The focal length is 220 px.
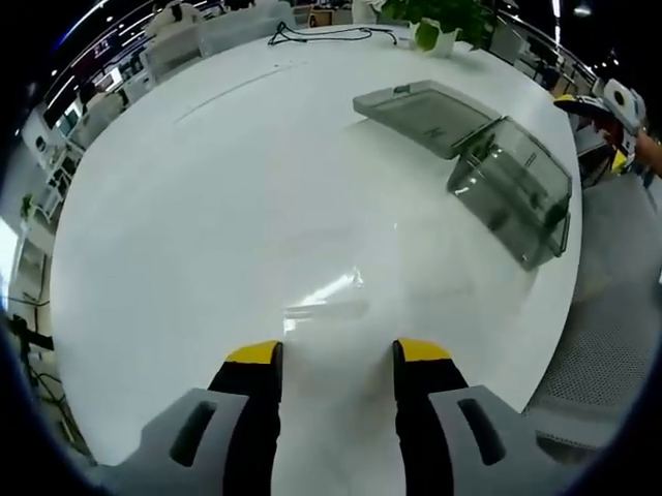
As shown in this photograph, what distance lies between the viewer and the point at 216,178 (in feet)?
0.600

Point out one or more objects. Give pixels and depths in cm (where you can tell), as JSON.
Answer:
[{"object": "faint clear strip", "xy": [326, 300]}, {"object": "box", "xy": [512, 191], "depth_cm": 17.4}]

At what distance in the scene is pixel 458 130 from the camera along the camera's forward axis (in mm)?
174

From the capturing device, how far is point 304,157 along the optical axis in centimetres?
18.9

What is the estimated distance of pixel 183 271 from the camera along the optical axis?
5.62 inches

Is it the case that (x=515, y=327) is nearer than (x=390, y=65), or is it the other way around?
(x=515, y=327)

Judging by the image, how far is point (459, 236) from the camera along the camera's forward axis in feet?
0.501

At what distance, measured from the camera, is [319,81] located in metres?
0.272

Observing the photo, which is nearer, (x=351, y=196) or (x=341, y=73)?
(x=351, y=196)

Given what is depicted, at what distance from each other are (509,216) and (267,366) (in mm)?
228

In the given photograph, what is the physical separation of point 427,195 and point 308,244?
106mm

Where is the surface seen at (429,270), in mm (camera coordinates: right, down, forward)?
(66, 16, 142)

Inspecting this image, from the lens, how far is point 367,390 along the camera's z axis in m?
0.110

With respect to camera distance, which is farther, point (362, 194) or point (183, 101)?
point (183, 101)

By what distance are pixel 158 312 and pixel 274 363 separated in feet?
0.408

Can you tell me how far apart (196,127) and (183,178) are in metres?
0.115

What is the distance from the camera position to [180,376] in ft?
0.353

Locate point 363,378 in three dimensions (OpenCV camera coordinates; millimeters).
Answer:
(17, 80, 113)
